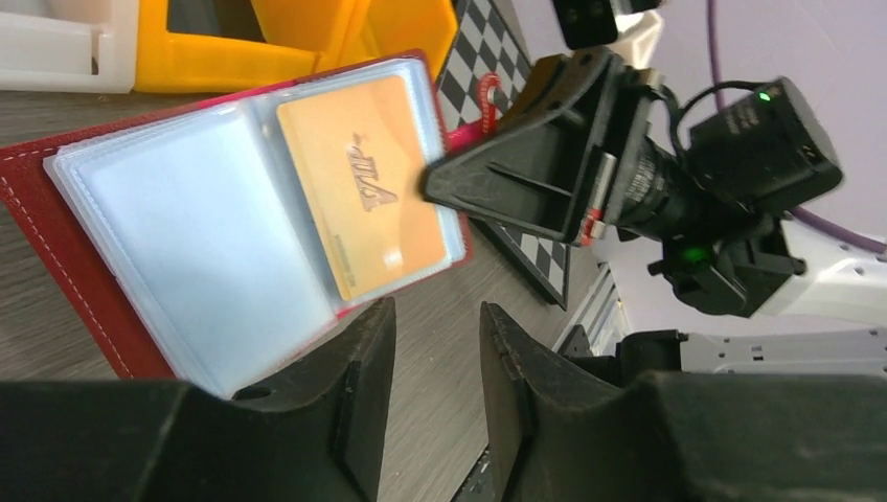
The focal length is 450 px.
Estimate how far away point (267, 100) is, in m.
0.16
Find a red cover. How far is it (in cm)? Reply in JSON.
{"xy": [28, 196], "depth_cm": 12.8}
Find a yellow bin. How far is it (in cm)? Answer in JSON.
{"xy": [324, 33], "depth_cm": 28.0}
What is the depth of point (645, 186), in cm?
25.6
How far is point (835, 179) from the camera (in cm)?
24.4
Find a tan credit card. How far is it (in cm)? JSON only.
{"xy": [349, 126], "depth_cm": 17.9}
